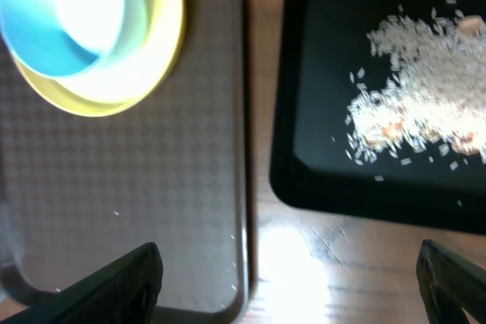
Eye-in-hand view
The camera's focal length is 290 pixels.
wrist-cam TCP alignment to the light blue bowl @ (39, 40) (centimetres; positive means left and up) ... (22, 6)
